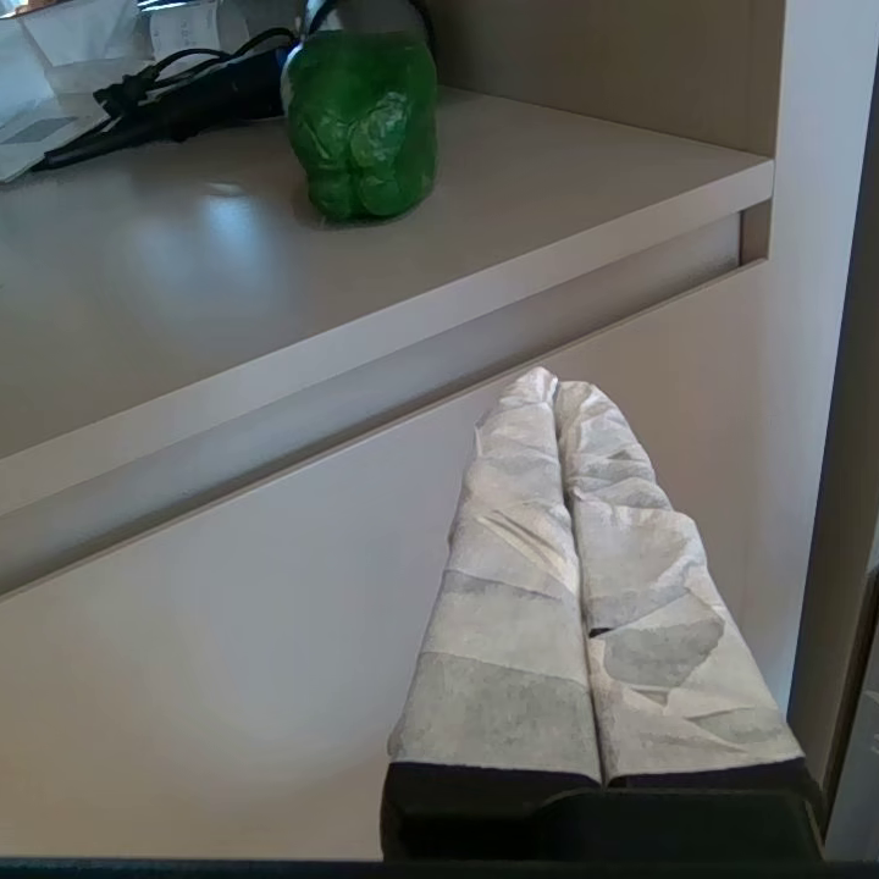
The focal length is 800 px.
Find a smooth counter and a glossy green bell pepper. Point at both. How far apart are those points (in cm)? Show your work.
Smooth counter: pixel (9, 316), depth ≈ 34.2 cm
Glossy green bell pepper: pixel (360, 122), depth ≈ 33.8 cm
Offset in the image plane ≈ 17.1 cm
Depth offset = 34.2 - 33.8 = 0.4 cm
Total distance = √(offset in the image plane² + depth offset²) = √(17.1² + 0.4²) = 17.1 cm
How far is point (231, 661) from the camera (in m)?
0.328
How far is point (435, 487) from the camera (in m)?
0.345
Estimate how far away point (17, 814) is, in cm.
30.5
